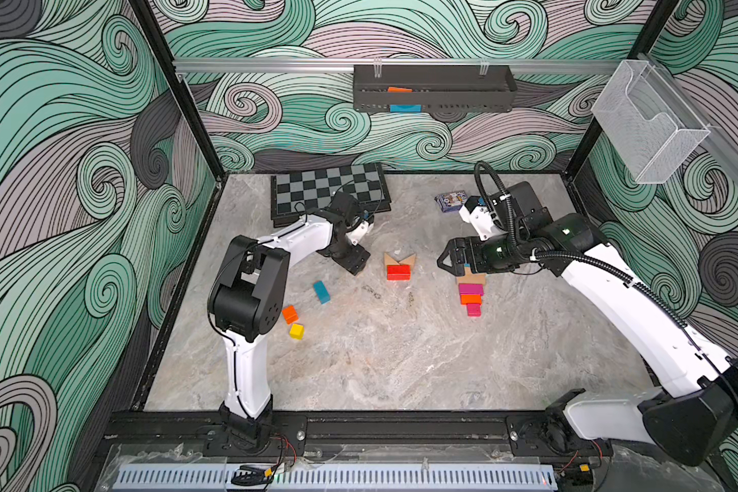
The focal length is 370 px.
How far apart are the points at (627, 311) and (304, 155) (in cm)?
99.7
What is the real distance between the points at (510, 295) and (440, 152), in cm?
50.8
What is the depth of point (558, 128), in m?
1.163
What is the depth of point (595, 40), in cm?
93.6
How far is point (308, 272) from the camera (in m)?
0.995
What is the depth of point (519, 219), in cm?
56.0
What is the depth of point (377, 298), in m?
0.950
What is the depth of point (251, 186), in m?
1.204
